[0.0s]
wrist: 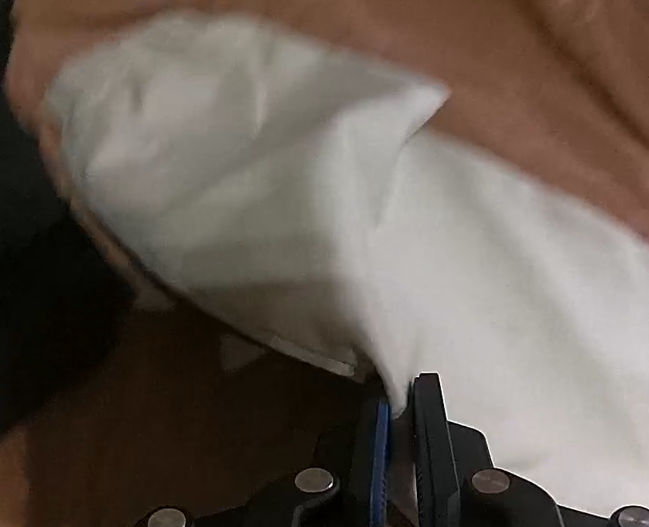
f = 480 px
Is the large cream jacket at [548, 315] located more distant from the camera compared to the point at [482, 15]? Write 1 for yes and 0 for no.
0

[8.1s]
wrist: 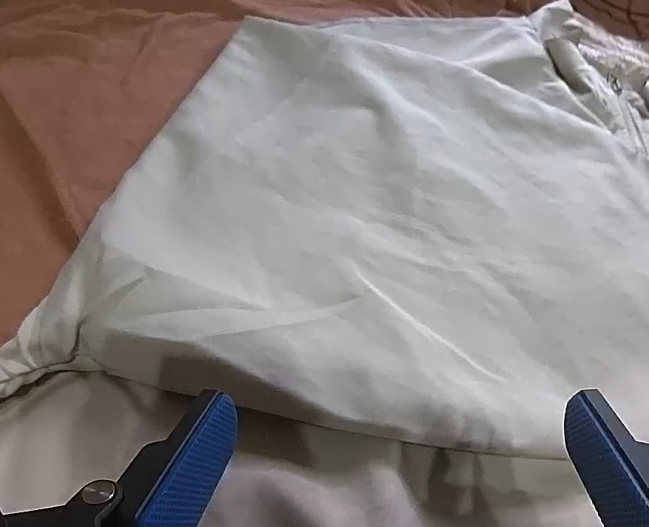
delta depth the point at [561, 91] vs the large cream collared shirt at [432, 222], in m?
roughly 0.08 m

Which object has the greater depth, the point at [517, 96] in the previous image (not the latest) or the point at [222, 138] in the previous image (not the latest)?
the point at [517, 96] in the previous image (not the latest)

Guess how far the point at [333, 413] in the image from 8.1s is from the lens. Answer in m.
roughly 0.16 m

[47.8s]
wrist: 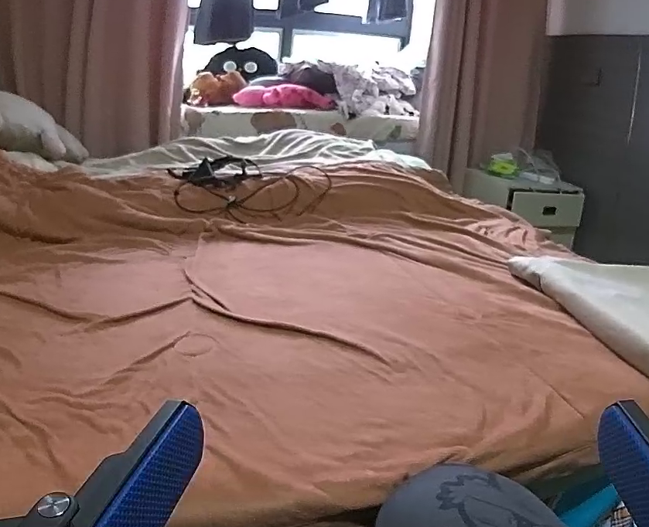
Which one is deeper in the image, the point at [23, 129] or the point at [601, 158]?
the point at [601, 158]

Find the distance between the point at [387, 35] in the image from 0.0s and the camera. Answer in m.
roughly 0.32 m

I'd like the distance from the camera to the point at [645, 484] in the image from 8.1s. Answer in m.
roughly 0.07 m

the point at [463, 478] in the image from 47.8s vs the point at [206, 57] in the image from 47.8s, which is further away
the point at [206, 57] in the image from 47.8s

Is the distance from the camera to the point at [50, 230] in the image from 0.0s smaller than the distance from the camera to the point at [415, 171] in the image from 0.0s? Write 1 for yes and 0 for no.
1

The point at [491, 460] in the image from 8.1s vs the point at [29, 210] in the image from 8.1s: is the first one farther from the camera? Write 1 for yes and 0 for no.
0

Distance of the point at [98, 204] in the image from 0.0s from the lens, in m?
roughly 0.16 m

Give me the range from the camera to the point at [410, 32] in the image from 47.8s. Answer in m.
roughly 2.86 m

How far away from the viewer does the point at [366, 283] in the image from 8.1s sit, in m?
roughly 0.20 m

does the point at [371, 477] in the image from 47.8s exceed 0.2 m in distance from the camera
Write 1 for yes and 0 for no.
1

